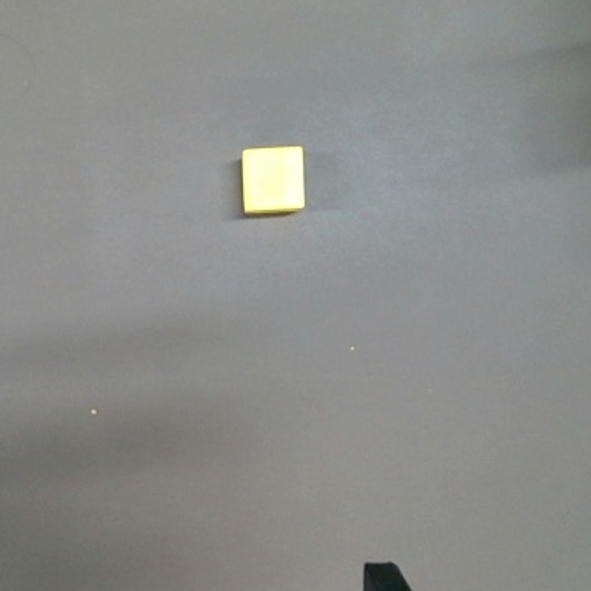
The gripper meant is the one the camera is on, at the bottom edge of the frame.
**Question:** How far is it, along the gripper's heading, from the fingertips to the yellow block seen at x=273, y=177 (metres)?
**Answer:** about 0.369 metres

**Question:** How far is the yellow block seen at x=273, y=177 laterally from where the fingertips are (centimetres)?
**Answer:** right 5.9 centimetres

